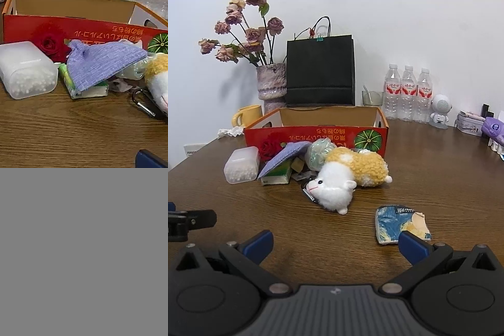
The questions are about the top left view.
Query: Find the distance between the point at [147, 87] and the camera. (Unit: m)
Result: 0.35 m
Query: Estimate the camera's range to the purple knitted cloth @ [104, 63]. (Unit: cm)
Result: 29 cm
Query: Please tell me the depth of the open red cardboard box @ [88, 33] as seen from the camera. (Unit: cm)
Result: 38 cm
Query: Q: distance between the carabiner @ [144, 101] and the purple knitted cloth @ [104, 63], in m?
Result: 0.08 m
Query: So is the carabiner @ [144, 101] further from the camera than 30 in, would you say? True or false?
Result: false
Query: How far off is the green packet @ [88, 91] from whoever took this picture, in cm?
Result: 30 cm
